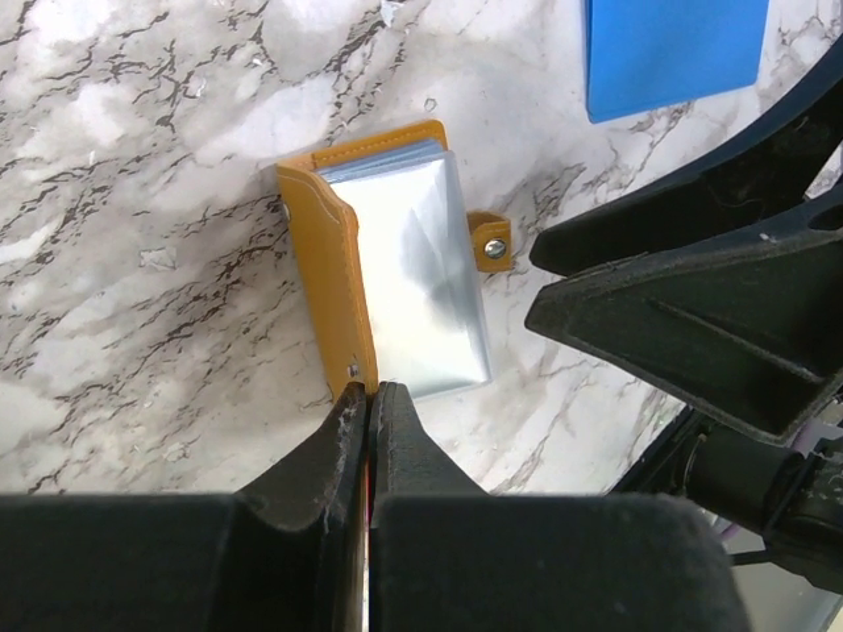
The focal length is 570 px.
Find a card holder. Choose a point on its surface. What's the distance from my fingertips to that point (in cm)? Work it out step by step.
Where the fingertips would meet: at (377, 394), depth ≈ 14.9 cm
Card holder: at (394, 154), depth ≈ 20.3 cm
Ahead = object depth - fingertip depth = 20.3 - 14.9 = 5.4 cm
Right of the fingertips ≈ 0.3 cm
Down from the fingertips ≈ -7.9 cm
Distance = √(ahead² + right² + down²) = √(5.4² + 0.3² + (-7.9)²) = 9.6 cm
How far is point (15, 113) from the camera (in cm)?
15.4
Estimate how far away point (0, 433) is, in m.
0.169
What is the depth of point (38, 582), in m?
0.030
